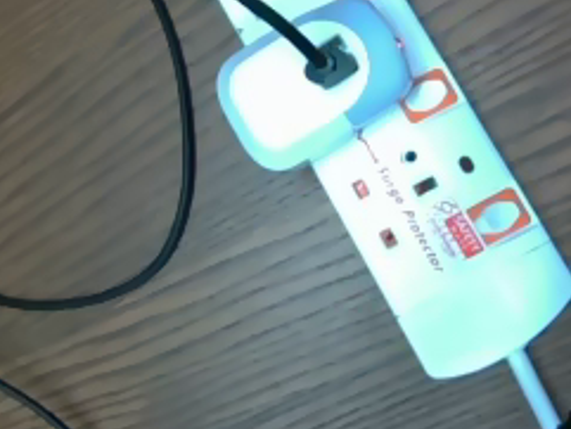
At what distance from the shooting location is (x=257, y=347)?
35.4 cm

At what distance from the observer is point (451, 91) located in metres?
0.314

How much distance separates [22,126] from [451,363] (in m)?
0.232

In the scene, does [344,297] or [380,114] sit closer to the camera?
[380,114]

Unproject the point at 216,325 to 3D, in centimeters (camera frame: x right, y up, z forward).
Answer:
(-3.3, -5.2, 35.8)

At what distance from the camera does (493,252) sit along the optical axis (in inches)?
12.07

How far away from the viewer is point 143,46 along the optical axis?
36.2cm

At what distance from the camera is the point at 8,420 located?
38.4 centimetres

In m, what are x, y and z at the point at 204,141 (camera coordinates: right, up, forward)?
(-0.038, 0.034, 0.357)

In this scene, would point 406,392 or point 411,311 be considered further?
point 406,392

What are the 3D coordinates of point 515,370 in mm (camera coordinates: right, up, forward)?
(90, -62, 323)

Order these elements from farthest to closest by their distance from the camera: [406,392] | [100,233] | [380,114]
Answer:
[100,233] → [406,392] → [380,114]

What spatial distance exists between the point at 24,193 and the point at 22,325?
6.8 cm

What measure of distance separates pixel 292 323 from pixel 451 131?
0.109 meters

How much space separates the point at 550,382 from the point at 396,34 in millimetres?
153

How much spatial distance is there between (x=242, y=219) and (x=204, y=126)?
0.047 metres

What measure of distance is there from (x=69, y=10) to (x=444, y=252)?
0.696ft

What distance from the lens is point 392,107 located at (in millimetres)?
314

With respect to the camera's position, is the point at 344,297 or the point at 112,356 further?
the point at 112,356

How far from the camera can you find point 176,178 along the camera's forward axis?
36.0cm

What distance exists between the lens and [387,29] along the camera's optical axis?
285mm

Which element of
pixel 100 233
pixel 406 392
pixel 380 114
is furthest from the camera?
pixel 100 233

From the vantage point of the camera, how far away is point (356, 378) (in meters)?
0.345
